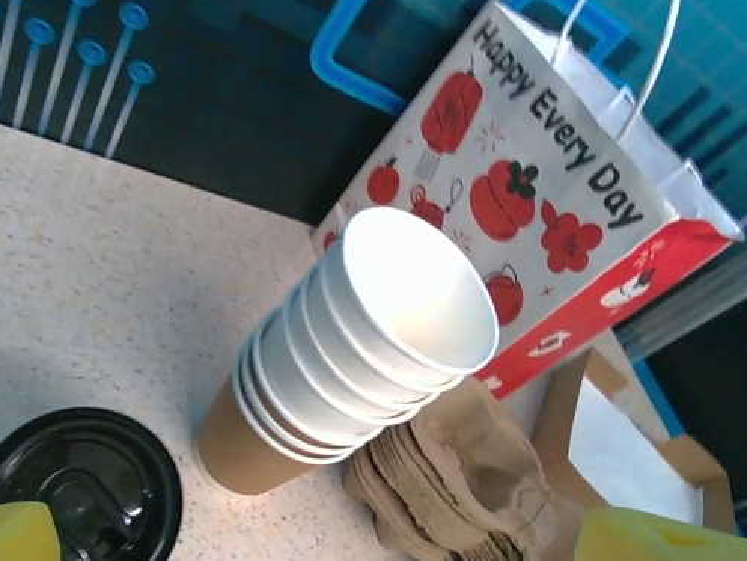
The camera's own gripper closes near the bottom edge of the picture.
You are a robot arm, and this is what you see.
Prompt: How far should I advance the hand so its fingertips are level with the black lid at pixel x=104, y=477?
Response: 14.5 cm

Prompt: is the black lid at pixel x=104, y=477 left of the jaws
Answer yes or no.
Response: Yes

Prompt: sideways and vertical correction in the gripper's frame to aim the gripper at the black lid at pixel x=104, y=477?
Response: 10.1 cm left, then 12.1 cm down

